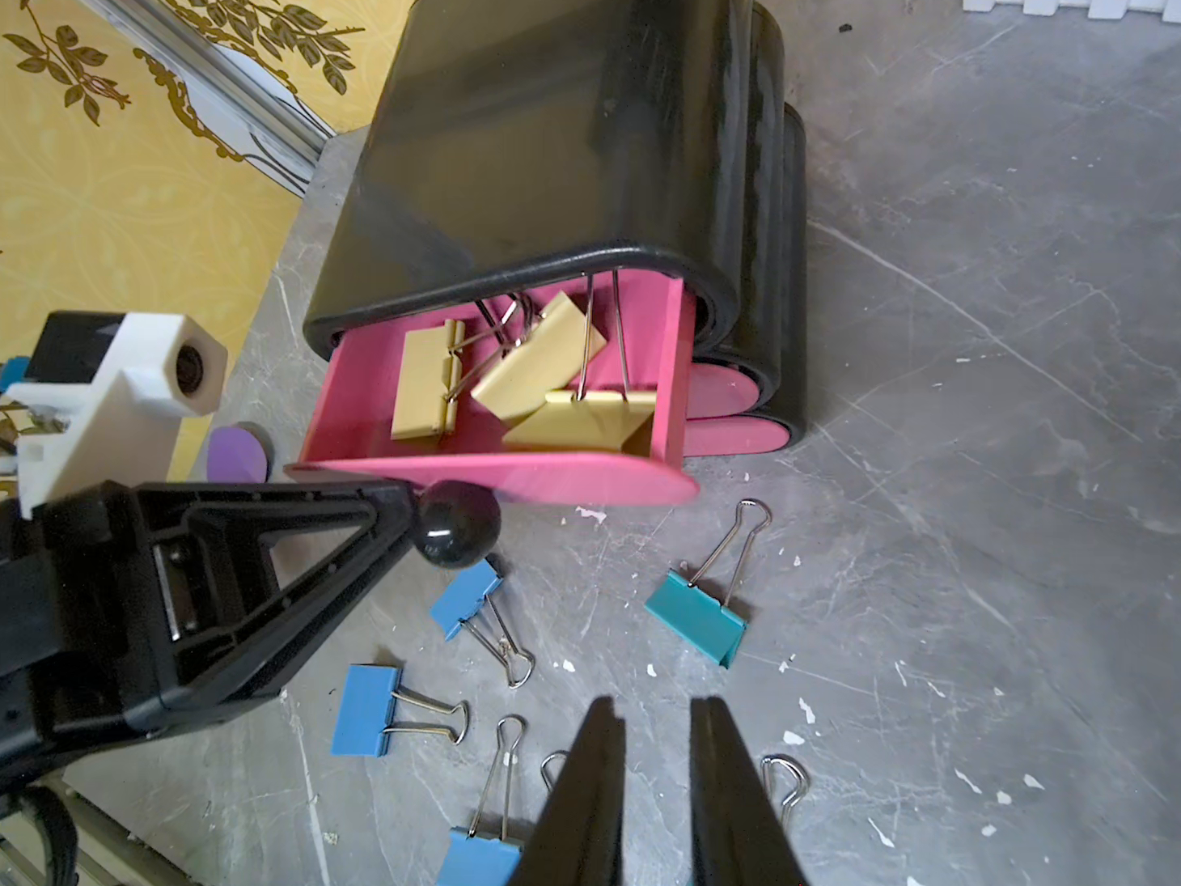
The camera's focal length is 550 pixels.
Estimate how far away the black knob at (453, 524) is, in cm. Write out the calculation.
Real span ≈ 3.0 cm
Endpoints: (417, 518), (498, 532)
Span in pixels = √((498 - 417)² + (532 - 518)²) = 82 px
Distance = focal length × real span / span in pixels = 550 × 3.0 / 82 = 20.1 cm
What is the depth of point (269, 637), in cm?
16.9
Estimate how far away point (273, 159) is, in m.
0.731
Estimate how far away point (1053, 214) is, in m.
0.297
